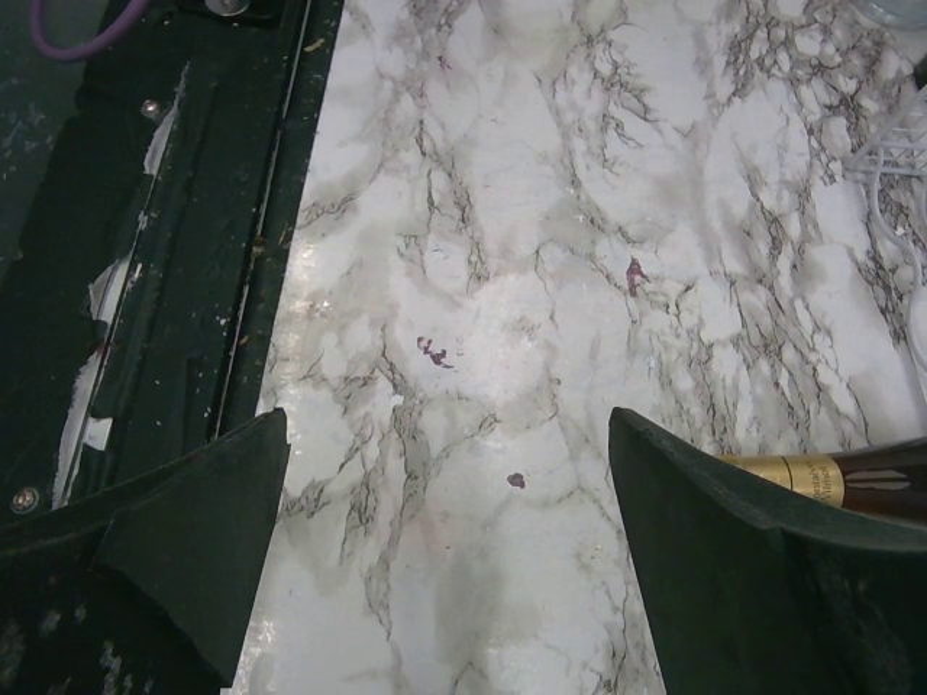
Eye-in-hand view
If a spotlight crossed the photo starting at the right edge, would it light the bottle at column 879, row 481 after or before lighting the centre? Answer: Before
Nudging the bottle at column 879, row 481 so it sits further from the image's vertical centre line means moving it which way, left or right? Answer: Right
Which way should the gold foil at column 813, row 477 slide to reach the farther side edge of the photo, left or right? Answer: Left
